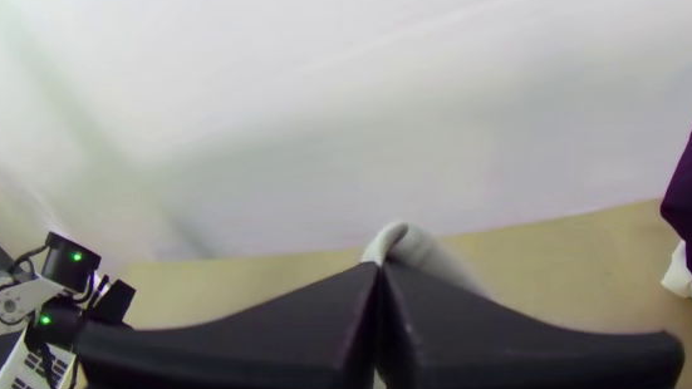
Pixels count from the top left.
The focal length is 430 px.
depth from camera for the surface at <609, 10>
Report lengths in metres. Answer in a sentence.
Measured from the camera, the surface at <609, 10> is 0.335 m away.

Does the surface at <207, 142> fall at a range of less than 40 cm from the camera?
no

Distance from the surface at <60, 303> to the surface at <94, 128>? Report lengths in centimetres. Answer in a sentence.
The distance separating the surface at <94, 128> and the surface at <60, 303> is roughly 38.5 cm.

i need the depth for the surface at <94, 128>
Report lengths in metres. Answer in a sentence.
Along the camera's viewing axis, the surface at <94, 128> is 0.666 m out.

